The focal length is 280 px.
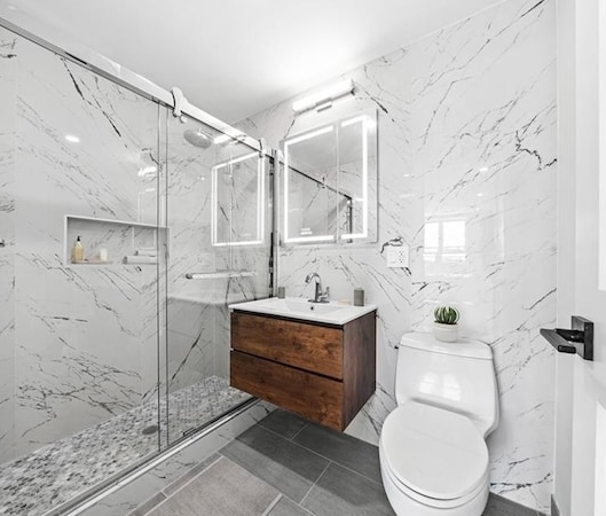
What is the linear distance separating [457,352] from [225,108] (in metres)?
2.37

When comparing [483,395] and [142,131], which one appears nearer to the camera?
[483,395]

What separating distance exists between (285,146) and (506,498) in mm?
2435

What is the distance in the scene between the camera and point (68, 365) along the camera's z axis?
162 centimetres

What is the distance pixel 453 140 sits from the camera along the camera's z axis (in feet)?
5.19

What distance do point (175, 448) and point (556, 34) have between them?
272 centimetres

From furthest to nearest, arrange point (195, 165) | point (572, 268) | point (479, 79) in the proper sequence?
1. point (195, 165)
2. point (479, 79)
3. point (572, 268)

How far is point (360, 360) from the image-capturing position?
1.51 metres

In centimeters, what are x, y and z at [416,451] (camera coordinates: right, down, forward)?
(40, 70, 102)

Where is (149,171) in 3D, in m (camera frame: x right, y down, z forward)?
(-1.16, -0.64, 2.01)

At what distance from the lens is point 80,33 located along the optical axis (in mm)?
1533

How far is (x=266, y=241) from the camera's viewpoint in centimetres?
217

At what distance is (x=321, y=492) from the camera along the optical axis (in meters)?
1.34

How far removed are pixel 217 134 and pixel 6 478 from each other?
224 cm

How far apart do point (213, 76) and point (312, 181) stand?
0.99 metres

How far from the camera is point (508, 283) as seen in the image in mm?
1435

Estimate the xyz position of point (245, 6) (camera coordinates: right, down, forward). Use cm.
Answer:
(-30, -128, 143)

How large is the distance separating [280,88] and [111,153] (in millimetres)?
1292

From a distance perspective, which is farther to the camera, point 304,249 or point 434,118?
point 304,249

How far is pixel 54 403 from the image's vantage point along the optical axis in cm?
154

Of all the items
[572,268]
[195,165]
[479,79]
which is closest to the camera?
[572,268]

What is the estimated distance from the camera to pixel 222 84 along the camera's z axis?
2006 millimetres
